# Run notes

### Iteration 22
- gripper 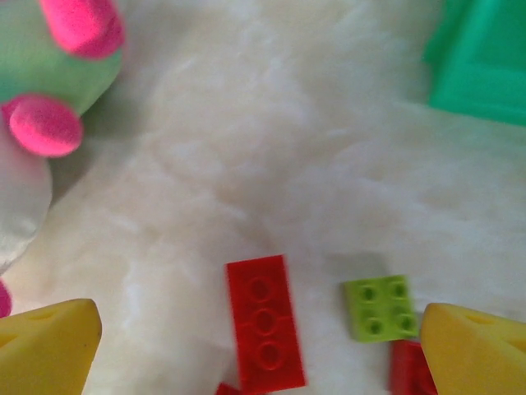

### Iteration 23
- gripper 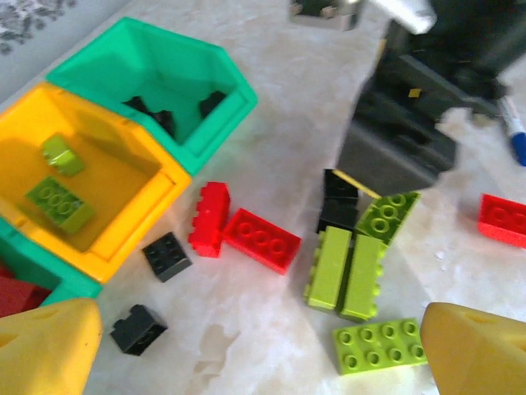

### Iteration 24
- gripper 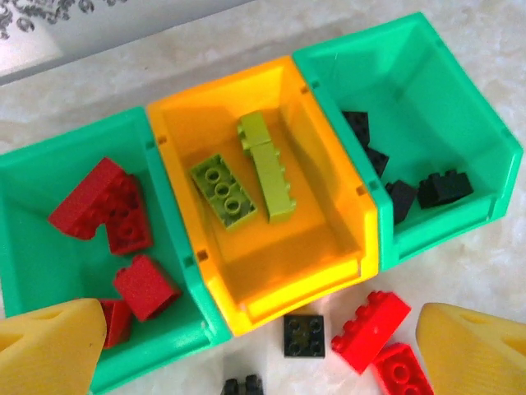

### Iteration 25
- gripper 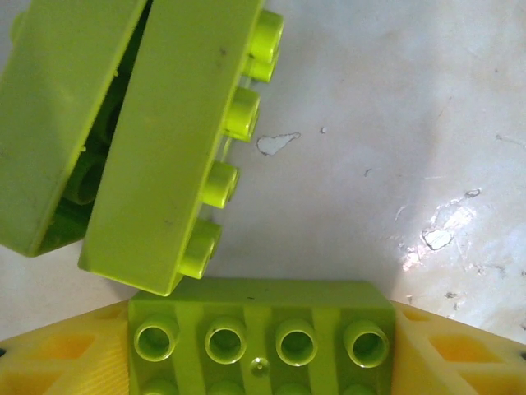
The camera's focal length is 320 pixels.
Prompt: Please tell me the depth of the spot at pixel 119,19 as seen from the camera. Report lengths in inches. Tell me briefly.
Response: I'd say 2.3 inches.

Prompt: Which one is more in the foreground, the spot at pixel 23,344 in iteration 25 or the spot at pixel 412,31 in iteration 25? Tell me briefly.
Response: The spot at pixel 23,344 in iteration 25, I think.

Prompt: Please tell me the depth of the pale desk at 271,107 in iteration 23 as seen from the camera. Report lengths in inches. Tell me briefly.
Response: I'd say 15.3 inches.

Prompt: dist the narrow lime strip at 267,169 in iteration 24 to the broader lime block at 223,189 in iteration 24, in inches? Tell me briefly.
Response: It's about 1.7 inches.

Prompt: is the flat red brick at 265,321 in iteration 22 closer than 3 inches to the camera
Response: no

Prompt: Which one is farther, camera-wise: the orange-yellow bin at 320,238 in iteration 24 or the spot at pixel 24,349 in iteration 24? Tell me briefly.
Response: The orange-yellow bin at 320,238 in iteration 24 is further away.

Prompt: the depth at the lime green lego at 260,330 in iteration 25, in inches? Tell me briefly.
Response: That's 3.0 inches.

